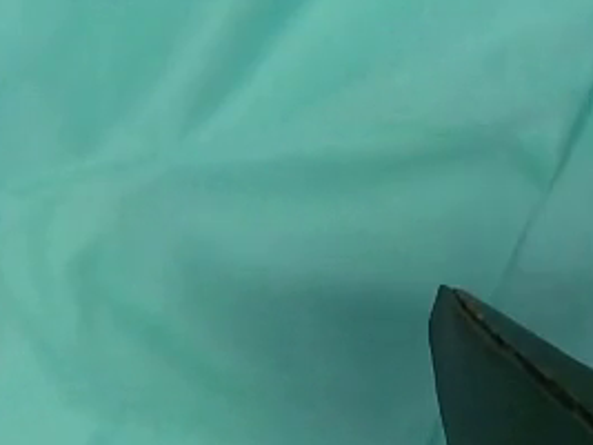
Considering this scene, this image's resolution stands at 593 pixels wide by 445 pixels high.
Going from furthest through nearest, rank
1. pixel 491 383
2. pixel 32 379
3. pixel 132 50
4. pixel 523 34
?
pixel 32 379 > pixel 132 50 > pixel 523 34 > pixel 491 383

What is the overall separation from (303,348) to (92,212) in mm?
85

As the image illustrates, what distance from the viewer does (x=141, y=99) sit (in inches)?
11.25

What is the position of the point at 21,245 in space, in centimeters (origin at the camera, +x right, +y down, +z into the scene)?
(-9.8, 0.8, 30.4)

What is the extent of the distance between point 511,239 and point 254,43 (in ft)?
0.328

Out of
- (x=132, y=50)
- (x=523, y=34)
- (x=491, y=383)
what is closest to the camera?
(x=491, y=383)

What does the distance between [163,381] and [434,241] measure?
0.105 meters

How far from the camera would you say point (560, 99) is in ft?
0.848

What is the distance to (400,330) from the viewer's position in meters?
0.281

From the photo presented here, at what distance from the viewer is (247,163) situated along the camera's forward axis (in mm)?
282

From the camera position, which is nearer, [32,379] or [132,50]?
[132,50]

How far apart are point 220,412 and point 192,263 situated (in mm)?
53

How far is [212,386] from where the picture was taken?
11.73 inches

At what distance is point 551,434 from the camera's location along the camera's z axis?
3.86 inches

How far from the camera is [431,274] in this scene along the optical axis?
10.84 inches

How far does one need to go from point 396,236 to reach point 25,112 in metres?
0.133

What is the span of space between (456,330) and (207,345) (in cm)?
16.9

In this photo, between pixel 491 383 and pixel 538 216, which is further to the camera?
pixel 538 216

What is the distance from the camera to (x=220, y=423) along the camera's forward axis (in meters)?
0.300

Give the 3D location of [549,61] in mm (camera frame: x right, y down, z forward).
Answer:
(73, -47, 257)

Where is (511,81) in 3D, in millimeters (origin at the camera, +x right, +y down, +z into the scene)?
(63, -42, 261)

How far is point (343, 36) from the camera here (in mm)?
269
